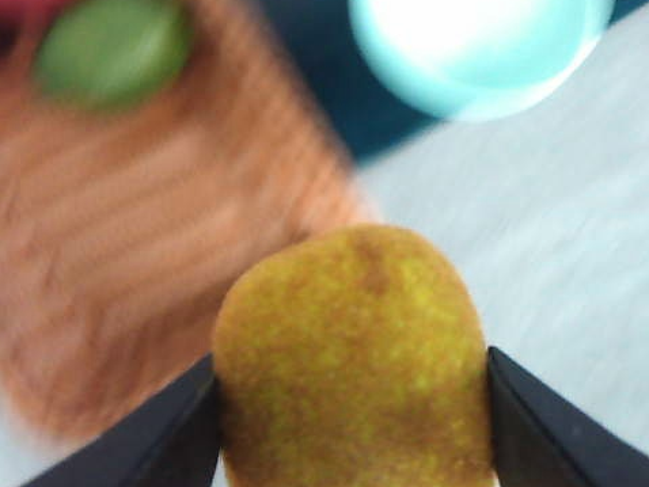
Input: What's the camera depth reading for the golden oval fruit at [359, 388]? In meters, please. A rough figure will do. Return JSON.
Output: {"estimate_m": 0.11}
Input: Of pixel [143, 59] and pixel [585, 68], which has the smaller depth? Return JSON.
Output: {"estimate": "pixel [143, 59]"}
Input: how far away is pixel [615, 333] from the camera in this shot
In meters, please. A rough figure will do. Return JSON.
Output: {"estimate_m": 0.36}
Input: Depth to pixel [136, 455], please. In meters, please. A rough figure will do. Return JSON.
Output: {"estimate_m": 0.09}
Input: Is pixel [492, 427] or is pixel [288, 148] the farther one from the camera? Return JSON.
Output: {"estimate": "pixel [288, 148]"}
